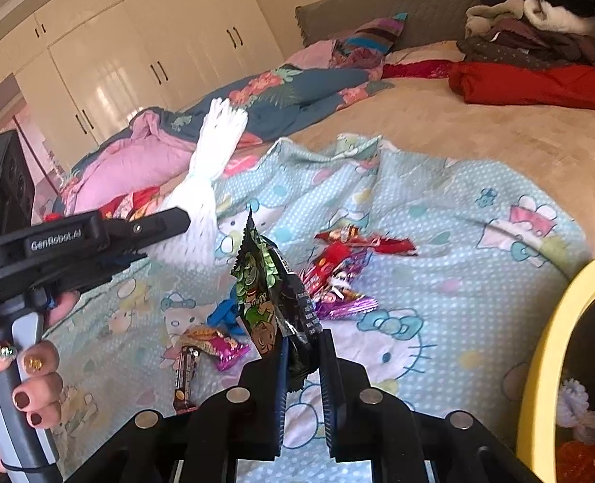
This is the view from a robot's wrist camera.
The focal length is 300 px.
The estimated depth of the brown bar wrapper at (184,380) from the camera is 22.2 cm.
The estimated depth of the blue wrapper at (226,318) from the camera is 25.6 cm.
The estimated depth of point (79,285) from the camera is 15.0 cm.
The estimated depth of point (432,326) from the camera is 18.9 cm.
The estimated depth of point (269,14) from the camera is 233.1 cm.
The estimated depth of point (249,125) from the camera is 85.5 cm.
A straight line from the blue wrapper at (226,318) to the brown bar wrapper at (184,380) would be 7.0 cm long.
